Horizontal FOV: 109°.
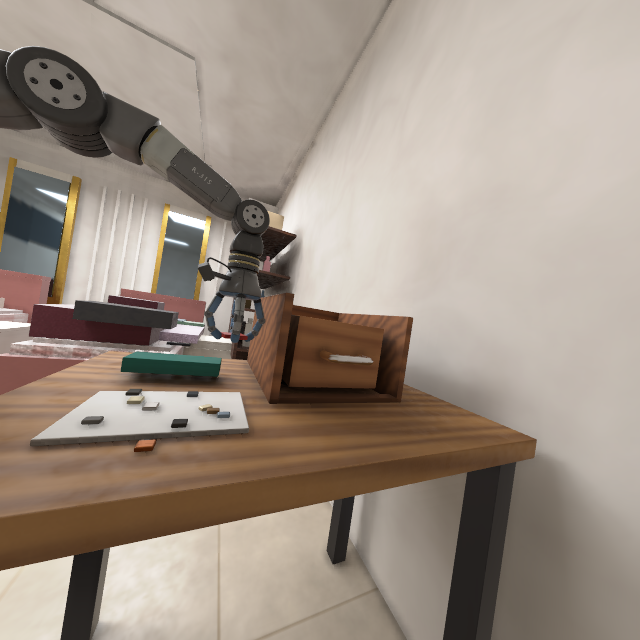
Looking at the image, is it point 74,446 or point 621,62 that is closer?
point 74,446

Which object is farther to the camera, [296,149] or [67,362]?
[296,149]

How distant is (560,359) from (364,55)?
89.97 inches

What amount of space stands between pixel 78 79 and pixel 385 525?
1351 millimetres

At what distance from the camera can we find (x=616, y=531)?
0.397m

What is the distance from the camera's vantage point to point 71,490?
19.2 centimetres

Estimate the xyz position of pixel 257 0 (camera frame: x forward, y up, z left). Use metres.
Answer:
(1.467, 2.069, 0.405)

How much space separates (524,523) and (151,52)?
3.480 m

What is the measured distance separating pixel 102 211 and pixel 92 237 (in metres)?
0.435

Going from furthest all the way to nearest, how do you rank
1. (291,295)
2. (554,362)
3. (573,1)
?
1. (573,1)
2. (554,362)
3. (291,295)

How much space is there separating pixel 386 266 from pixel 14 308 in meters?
4.262

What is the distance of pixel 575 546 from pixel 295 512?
105.8cm

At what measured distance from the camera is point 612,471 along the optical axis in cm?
41.0

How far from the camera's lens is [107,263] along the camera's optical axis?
141.40 inches

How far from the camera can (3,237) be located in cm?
309.4

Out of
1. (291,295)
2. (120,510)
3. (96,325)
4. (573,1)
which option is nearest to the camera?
(120,510)

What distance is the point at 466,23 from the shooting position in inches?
33.29

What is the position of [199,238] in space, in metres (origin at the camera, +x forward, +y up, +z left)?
(4.041, 1.454, 2.150)

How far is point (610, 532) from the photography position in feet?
1.321

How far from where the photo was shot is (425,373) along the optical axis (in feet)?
2.600

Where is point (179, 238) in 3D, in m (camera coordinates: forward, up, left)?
(3.919, 1.410, 2.431)

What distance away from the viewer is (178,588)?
0.758 metres

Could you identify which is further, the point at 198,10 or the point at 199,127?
the point at 199,127
